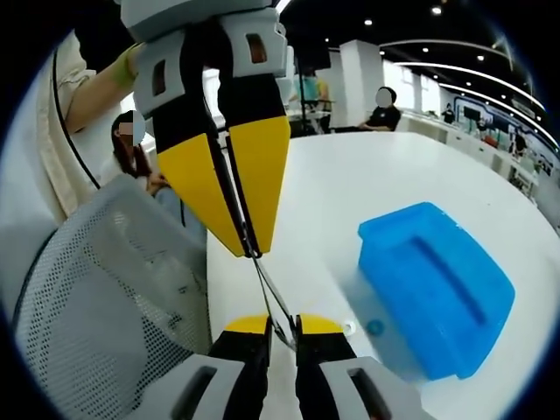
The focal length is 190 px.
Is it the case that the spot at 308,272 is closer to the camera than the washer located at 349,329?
nope
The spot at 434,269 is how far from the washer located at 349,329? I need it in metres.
0.125 m
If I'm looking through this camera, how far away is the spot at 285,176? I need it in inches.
15.7 in
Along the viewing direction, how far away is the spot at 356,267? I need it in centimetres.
18.7 cm
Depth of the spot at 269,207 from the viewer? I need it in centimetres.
6.0 cm
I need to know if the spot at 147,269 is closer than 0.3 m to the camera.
yep
